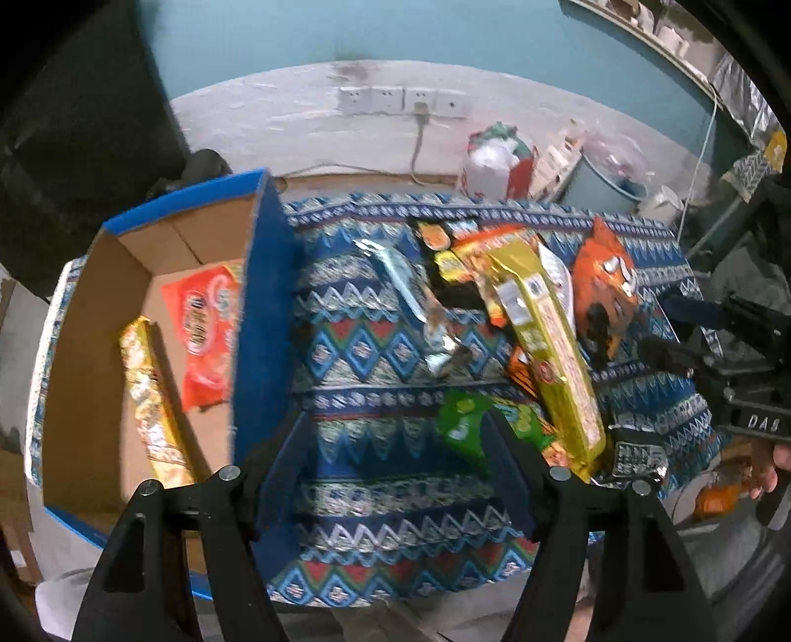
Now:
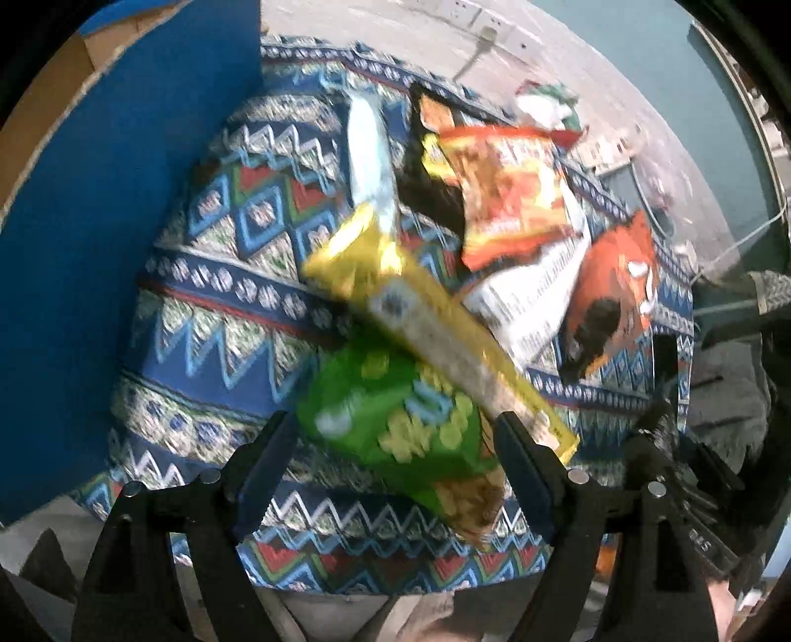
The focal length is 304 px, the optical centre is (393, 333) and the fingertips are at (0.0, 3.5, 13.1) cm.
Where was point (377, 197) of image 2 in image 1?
[431, 311]
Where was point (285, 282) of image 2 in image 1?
[394, 386]
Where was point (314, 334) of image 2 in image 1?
[424, 410]
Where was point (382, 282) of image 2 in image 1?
[453, 364]
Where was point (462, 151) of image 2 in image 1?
[470, 252]
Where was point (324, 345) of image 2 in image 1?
[432, 415]
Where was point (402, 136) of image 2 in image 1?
[417, 257]
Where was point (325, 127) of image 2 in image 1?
[368, 275]
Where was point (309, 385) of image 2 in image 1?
[433, 440]
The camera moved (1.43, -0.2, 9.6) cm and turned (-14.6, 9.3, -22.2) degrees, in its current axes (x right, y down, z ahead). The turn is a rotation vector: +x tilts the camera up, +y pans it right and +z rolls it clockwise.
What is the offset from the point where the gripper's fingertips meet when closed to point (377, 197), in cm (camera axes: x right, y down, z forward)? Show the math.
Same point in image 1: (431, 311)
Lens distortion: too large to triangulate
Estimated depth ≈ 15.5 cm
Right of the camera ≈ -0.9 cm
Down from the camera ≈ -7.4 cm
Offset = (right, down, depth) - fingertips = (-0.9, -7.4, 15.5) - (0.0, 3.5, 13.1) = (-0.9, -10.9, 2.4) cm
Between the fingers? no
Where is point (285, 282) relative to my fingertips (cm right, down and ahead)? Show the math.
Same point in image 1: (394, 386)
Lens distortion: too large to triangulate
Estimated depth ≈ 15.4 cm
Right of the camera ≈ -5.8 cm
Down from the camera ≈ -2.7 cm
Offset = (right, down, depth) - fingertips = (-5.8, -2.7, 15.4) - (0.0, 3.5, 13.1) = (-5.8, -6.2, 2.3) cm
Between the fingers? no
